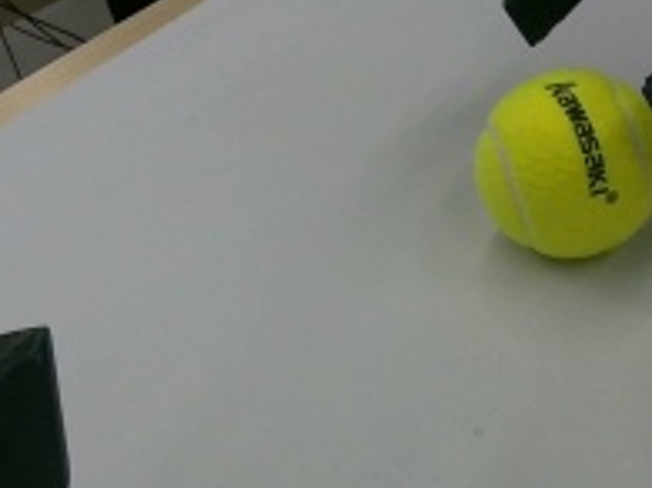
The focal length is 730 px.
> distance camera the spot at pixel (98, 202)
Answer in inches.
14.6 in
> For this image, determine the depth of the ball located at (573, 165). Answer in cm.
23.5 cm
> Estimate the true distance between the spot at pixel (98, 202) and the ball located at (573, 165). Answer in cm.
23.7 cm
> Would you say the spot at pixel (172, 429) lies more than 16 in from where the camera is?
nope
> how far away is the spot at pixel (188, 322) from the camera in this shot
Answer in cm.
28.5 cm
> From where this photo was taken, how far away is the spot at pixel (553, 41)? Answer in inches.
17.5 in
